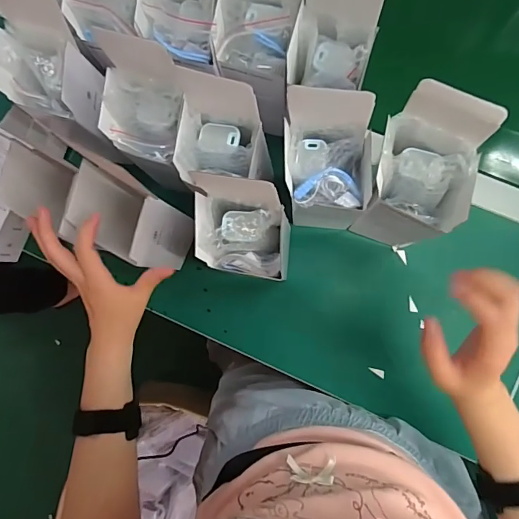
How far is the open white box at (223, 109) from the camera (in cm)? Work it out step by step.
Opposite edges: (193, 70), (193, 185)
Real size ≈ 11.0 cm
Size in the image = 185 - 70 = 115 px
Focal length ≈ 420 px
Depth = focal length · real size / size in the image = 420 · 11.0 / 115 = 40.2 cm
